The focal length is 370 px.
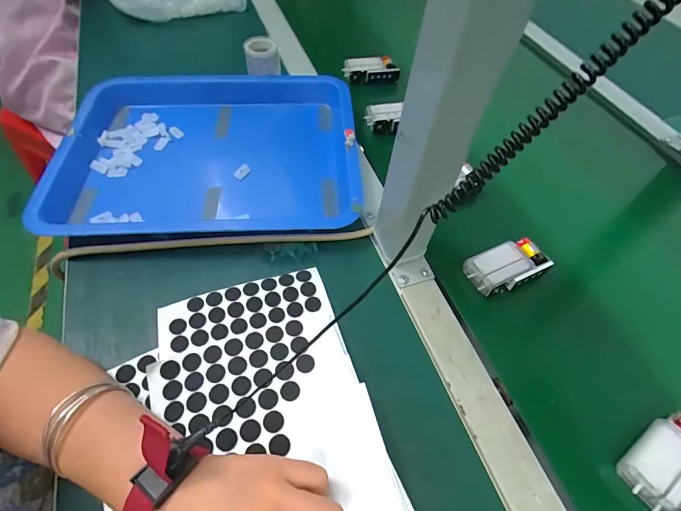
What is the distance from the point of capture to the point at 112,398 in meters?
0.25

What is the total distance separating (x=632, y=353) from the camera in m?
0.68

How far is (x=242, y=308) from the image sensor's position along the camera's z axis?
338mm

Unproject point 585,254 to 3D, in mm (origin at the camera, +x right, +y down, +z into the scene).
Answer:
(434, -2, 658)

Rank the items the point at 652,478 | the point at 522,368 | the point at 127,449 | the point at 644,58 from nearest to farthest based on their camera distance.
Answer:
the point at 127,449
the point at 652,478
the point at 644,58
the point at 522,368

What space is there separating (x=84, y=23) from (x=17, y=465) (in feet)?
2.91

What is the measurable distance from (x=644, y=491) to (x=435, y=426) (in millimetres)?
151

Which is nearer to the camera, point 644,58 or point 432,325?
point 432,325

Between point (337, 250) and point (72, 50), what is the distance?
750 mm

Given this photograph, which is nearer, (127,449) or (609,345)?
(127,449)

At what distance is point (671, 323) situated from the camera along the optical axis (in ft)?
2.08

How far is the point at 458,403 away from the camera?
30.4cm

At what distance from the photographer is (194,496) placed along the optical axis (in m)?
0.21

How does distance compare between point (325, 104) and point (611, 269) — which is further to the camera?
point (611, 269)

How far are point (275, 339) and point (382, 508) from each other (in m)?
0.14

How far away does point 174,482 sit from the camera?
210 mm

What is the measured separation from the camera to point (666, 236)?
593mm

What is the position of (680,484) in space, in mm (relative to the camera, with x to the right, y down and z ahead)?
(240, 162, 262)

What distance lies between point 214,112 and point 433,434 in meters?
0.47

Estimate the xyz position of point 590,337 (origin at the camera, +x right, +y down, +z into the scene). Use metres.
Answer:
(0.476, 0.157, 0.708)

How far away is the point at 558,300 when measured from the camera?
714 mm

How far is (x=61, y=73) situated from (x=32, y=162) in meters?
0.35

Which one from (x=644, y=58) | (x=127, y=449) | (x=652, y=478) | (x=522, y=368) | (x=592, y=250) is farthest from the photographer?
(x=522, y=368)
